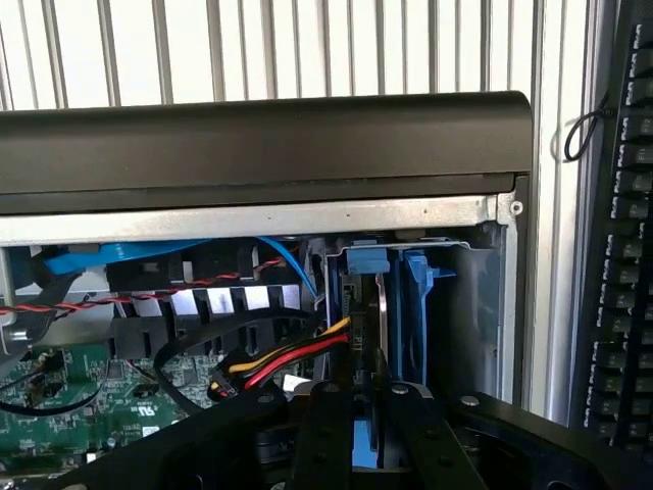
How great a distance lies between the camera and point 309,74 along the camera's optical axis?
1.006ft

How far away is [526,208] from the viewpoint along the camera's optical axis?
14.7 centimetres

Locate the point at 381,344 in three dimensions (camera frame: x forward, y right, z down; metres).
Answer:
(0.177, 0.024, 0.042)

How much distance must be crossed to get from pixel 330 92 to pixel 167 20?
0.436ft

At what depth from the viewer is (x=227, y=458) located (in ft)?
0.295

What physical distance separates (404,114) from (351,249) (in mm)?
55

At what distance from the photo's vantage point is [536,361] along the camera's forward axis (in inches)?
13.45

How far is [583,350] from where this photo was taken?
0.328 metres

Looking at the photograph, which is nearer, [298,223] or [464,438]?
[464,438]

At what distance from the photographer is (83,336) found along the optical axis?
0.317 metres

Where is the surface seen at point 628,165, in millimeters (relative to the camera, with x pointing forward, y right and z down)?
(287, 218, -60)

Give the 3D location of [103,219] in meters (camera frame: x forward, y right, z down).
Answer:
(0.145, -0.081, -0.011)

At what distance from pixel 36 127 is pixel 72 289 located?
10.9 centimetres

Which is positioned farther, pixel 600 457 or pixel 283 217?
pixel 283 217

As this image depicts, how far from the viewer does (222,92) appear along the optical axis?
30.8 cm

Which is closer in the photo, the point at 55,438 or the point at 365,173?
the point at 365,173

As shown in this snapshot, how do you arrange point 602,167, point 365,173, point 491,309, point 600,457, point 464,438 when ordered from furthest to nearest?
point 602,167 > point 491,309 > point 365,173 > point 464,438 > point 600,457

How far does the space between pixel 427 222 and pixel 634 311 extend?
0.255 meters

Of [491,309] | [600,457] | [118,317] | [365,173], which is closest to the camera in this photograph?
[600,457]

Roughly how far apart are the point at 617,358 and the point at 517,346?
0.213 m

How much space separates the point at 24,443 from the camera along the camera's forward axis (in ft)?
1.053

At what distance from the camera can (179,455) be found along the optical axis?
0.080 metres

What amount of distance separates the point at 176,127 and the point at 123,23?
8.81 inches
